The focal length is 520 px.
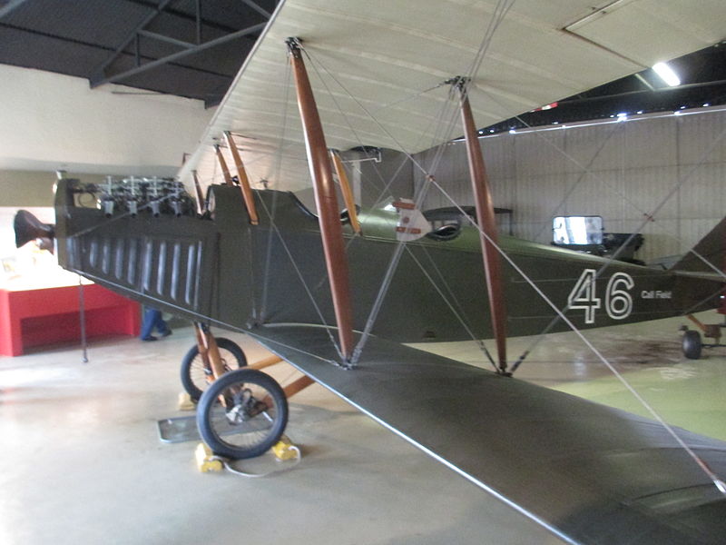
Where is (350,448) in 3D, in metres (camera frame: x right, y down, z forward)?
(-0.08, 1.20, 3.51)

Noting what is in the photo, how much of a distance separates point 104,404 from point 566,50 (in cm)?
460

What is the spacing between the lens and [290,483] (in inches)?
119

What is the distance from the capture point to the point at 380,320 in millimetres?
4113

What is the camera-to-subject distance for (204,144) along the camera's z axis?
15.3 ft

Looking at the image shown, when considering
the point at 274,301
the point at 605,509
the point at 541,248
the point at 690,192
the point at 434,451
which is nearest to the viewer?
the point at 605,509

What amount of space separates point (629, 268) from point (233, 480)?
4.02 metres

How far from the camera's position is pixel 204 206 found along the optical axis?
13.0 feet

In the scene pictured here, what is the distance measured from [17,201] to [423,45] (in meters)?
7.78

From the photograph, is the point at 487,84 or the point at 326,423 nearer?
the point at 487,84

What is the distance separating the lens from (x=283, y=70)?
3100 mm

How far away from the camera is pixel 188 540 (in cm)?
245

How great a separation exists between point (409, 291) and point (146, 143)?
7391mm

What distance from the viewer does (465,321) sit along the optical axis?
172 inches

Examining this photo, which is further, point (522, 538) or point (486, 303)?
point (486, 303)

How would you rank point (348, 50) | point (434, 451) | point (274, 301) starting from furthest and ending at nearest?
1. point (274, 301)
2. point (348, 50)
3. point (434, 451)

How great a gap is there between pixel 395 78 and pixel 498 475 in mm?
2519

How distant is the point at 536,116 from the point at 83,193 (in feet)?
34.5

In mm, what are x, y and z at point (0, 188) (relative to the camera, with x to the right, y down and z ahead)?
(-5546, -1284, 7879)

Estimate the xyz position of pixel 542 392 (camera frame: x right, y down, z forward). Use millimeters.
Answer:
(797, 535, 2291)

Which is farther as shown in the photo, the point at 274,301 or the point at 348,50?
the point at 274,301

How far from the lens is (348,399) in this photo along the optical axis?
2.19 meters

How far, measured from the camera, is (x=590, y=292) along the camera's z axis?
472 centimetres
